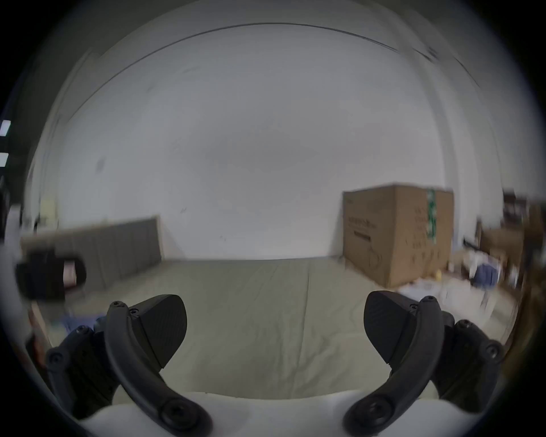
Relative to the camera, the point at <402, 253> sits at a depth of 57.6 centimetres.
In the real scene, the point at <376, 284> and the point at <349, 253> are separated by 37.5 centimetres, point to point.
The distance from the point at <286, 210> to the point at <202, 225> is 64.4 centimetres.
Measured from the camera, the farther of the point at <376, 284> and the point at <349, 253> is the point at <349, 253>.
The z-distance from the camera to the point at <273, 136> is 112.6 centimetres.
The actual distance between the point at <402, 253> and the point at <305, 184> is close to 79.8 centimetres.
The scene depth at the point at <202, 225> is 116.4 centimetres.
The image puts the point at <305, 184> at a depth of 115.9 centimetres.
